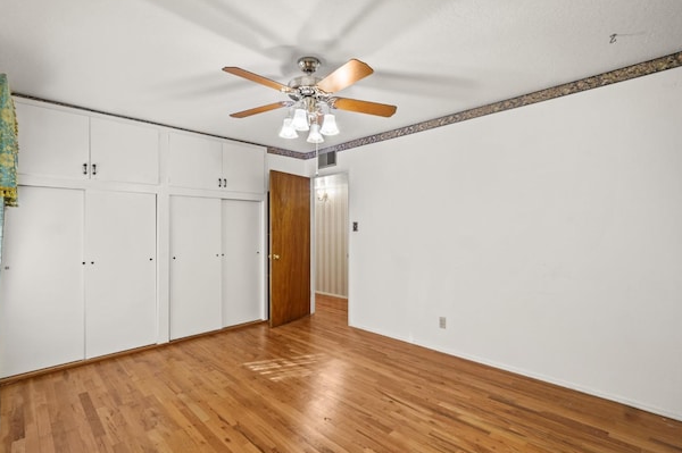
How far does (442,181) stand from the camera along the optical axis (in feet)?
11.7

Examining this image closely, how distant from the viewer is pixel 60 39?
210 cm

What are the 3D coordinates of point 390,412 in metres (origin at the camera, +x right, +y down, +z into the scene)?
(0.36, 1.35, 2.34)

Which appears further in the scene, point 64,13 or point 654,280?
point 654,280

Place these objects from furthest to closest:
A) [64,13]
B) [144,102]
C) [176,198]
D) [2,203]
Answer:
[176,198] > [144,102] > [2,203] > [64,13]

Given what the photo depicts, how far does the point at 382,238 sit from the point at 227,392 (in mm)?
2399

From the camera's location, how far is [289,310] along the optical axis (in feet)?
15.2

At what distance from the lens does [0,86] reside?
2.11m

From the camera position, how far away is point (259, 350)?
3595 mm

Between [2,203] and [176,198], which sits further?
[176,198]

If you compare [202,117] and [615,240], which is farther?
[202,117]

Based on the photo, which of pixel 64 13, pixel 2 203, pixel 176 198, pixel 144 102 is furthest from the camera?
pixel 176 198

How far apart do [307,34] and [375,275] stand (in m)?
2.92

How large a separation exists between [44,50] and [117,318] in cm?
252

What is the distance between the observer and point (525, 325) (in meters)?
2.93

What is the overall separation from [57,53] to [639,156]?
4.22m

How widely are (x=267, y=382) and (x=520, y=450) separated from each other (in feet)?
6.38

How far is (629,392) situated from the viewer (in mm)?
2407

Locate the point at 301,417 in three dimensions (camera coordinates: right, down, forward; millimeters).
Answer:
(-277, 1355, 2289)

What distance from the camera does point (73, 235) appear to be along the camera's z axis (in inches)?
127

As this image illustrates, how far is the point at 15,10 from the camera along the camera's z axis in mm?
1829

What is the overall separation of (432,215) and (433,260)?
0.51 m

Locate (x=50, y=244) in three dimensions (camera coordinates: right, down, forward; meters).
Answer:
(-2.74, 0.17, 3.11)
